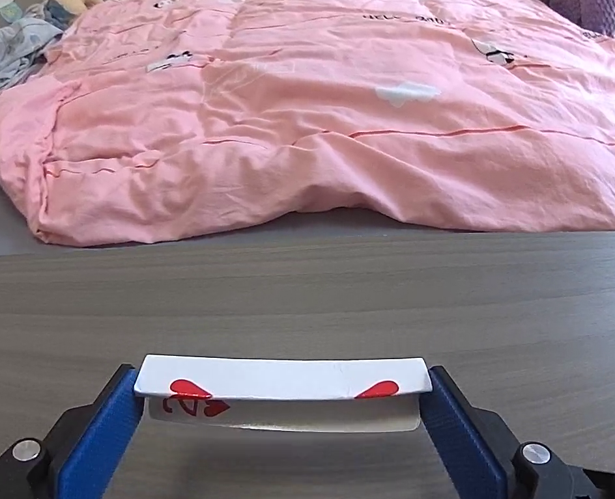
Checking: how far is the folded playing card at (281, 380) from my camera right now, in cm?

10.8cm

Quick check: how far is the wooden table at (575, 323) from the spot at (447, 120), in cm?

31.5cm

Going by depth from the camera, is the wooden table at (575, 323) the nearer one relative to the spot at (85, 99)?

yes

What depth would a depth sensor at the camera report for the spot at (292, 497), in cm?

12.5cm

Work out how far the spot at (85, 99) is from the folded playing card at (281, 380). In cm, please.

65.6cm

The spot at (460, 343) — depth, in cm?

16.3cm

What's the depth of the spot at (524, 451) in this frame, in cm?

6.6cm

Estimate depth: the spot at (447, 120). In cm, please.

42.1cm

